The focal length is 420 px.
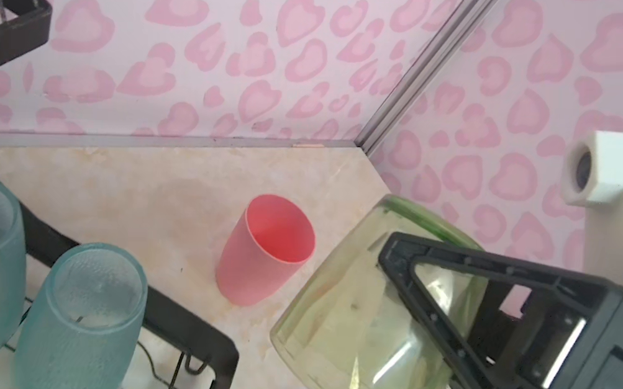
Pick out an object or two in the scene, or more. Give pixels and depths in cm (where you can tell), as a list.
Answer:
- frosted tumbler (77, 321): 22.4 cm
- translucent green tumbler (335, 348): 18.6 cm
- dish rack (195, 324): 34.5 cm
- pink cup (266, 249)

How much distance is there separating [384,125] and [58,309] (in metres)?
0.682

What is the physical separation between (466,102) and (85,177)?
60.3cm

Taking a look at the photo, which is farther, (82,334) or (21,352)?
(21,352)

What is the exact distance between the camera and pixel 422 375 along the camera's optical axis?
0.183 meters

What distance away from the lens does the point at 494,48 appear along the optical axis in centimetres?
69.4

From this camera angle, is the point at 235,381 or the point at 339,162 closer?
the point at 235,381

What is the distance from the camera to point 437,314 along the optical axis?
17.9cm

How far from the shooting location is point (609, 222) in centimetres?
21.1

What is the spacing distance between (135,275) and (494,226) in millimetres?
614

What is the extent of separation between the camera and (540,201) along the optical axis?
669 mm

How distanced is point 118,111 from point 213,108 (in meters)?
0.131

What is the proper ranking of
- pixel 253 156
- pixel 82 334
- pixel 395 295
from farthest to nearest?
1. pixel 253 156
2. pixel 82 334
3. pixel 395 295

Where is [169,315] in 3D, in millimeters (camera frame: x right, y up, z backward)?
(-123, -96, -348)

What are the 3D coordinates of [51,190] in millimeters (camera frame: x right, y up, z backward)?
(-274, 4, -412)

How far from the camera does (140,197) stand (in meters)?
0.468

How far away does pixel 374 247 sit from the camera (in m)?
0.199

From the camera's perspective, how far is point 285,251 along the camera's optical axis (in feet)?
1.509
